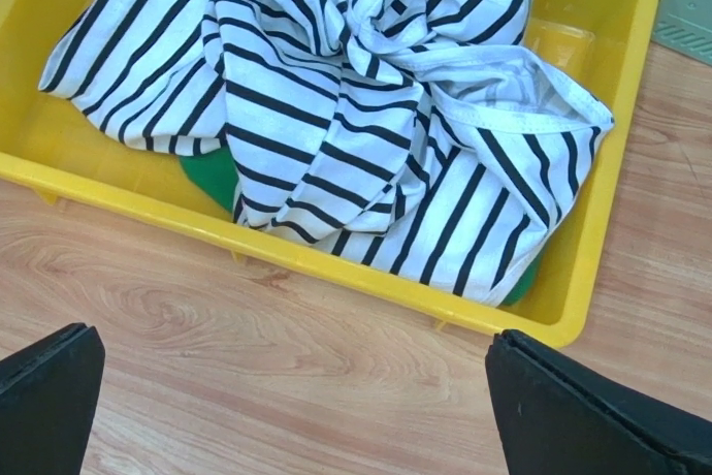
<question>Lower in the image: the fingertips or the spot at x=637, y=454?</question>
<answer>In the image, the spot at x=637, y=454 appears lower than the fingertips.</answer>
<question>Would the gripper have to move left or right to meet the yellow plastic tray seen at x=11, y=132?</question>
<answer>Left, no doubt.</answer>
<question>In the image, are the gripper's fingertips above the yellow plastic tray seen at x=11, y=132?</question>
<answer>No.</answer>
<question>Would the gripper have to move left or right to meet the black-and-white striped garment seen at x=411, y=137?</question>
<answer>Right, no doubt.</answer>
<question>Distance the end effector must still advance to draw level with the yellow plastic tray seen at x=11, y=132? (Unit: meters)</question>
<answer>That'd be 0.256 meters.</answer>
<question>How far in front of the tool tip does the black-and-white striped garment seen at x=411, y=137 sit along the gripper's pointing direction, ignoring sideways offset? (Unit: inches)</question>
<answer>7.3 inches ahead.</answer>
